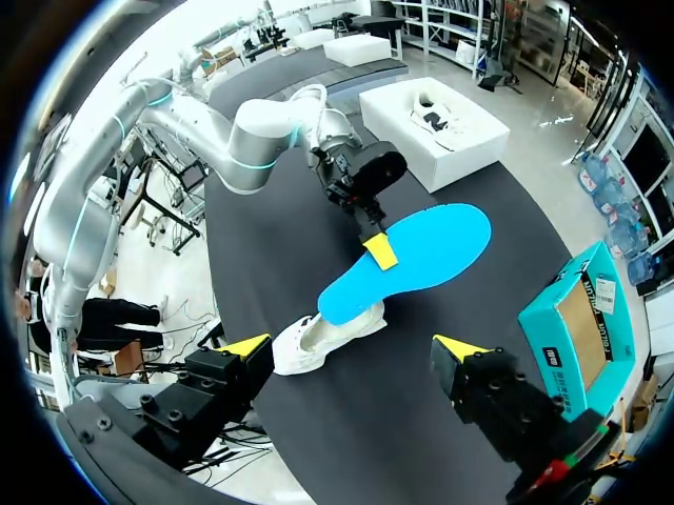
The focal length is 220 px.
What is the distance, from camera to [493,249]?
0.47m

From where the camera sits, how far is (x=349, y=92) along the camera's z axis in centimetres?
95.5

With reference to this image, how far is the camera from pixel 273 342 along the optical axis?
0.49 meters

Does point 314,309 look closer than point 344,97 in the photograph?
Yes

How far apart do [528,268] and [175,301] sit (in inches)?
92.67

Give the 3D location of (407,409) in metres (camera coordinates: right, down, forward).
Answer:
(0.118, 0.328, 0.389)

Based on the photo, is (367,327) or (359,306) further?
(367,327)

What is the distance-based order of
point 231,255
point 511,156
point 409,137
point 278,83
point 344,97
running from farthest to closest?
point 511,156 > point 278,83 > point 344,97 > point 231,255 > point 409,137

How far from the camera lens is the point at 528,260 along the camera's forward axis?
445mm

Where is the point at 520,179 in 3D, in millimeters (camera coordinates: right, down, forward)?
(1396, -661, 1357)

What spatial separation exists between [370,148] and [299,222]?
0.38m

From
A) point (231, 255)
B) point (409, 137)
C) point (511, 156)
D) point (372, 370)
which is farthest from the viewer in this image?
point (511, 156)

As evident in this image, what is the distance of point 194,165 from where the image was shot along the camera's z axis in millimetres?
1342

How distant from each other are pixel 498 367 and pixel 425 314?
411mm

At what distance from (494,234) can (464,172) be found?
0.19 metres

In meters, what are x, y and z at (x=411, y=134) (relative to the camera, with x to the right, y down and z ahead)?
(0.141, -0.302, 0.460)

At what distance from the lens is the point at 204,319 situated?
4.583 ft

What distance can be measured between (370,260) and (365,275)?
0.064 feet

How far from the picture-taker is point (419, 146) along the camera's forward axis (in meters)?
0.46

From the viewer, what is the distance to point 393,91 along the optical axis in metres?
0.58

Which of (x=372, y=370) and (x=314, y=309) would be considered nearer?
(x=372, y=370)

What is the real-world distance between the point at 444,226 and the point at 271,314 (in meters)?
0.45

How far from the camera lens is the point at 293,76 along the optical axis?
102.0cm
